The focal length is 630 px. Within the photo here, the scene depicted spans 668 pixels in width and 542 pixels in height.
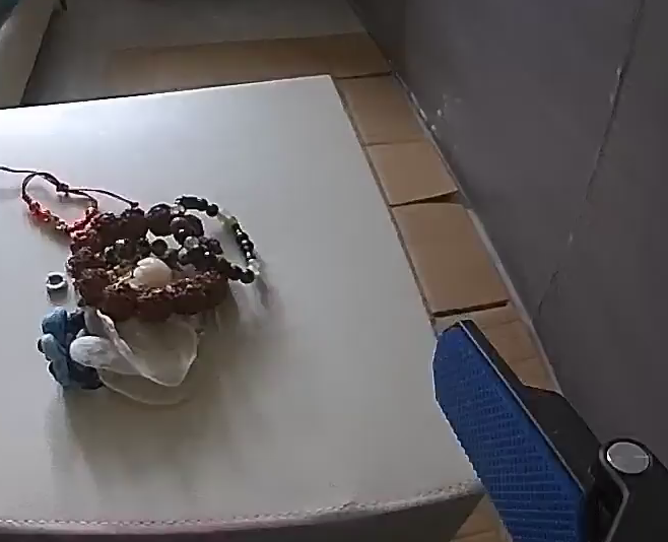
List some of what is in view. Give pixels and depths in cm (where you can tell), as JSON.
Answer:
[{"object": "small ring", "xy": [55, 283]}, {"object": "clear plastic bag", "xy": [153, 361]}, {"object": "red cord bracelet", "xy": [55, 205]}, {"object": "brown bead bracelets", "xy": [153, 275]}, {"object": "low white table", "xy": [280, 419], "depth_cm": 28.5}]

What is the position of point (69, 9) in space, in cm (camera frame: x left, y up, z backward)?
(78.9, 78.9, -165.0)

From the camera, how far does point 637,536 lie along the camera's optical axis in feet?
0.213

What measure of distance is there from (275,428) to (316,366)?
0.040m

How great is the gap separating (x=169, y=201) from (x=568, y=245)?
0.594 metres

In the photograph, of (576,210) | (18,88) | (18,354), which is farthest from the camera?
(18,88)

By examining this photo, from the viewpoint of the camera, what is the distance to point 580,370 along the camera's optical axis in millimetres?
801

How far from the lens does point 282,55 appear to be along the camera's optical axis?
1.477 meters

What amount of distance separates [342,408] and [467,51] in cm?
87.9

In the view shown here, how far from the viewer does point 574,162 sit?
76.5 centimetres

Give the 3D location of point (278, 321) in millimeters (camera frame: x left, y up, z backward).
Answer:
(28, -26, -328)

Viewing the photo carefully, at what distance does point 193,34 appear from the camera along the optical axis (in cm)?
155.2

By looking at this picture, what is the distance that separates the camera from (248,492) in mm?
256

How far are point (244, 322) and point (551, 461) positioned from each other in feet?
0.844

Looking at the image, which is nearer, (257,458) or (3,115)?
(257,458)

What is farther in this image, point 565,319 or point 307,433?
point 565,319

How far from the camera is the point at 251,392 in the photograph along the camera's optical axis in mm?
295

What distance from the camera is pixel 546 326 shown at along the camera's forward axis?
885 mm
